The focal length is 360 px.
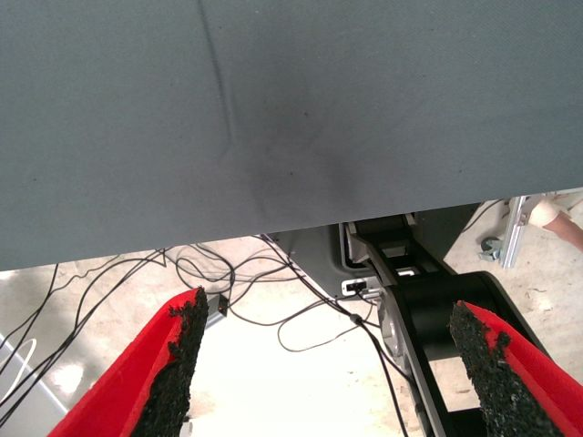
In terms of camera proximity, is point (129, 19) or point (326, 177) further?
point (326, 177)

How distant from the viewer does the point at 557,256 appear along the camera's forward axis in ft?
4.879

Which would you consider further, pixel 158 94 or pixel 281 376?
pixel 281 376

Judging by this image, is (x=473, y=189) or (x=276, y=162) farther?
(x=473, y=189)

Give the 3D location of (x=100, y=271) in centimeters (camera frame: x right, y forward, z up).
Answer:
(-73.4, 131.0, -18.5)

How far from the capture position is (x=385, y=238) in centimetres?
85.5

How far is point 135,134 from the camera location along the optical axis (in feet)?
0.682

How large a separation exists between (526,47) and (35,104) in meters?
0.279

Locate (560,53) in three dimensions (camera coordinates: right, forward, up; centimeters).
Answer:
(15.3, 20.3, 9.8)

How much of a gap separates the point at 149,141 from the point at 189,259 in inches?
47.26

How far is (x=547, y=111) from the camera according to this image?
22.1 centimetres

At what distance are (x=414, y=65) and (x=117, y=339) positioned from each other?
1.712m

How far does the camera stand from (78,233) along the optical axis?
0.787ft

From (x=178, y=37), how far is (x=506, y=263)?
1.449 meters

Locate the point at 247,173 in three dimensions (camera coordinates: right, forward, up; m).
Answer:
(-0.032, 0.227, 0.031)

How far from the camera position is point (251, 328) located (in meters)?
1.577

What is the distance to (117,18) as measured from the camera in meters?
0.177

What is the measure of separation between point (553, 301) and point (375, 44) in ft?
6.259

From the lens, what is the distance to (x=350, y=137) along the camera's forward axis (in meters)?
0.220

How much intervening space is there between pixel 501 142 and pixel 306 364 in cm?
169.3

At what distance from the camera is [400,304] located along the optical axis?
0.517 metres

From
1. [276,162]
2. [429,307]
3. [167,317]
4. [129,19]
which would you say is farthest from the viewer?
[429,307]

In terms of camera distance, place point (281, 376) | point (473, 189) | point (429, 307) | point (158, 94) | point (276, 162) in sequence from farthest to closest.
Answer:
point (281, 376)
point (429, 307)
point (473, 189)
point (276, 162)
point (158, 94)
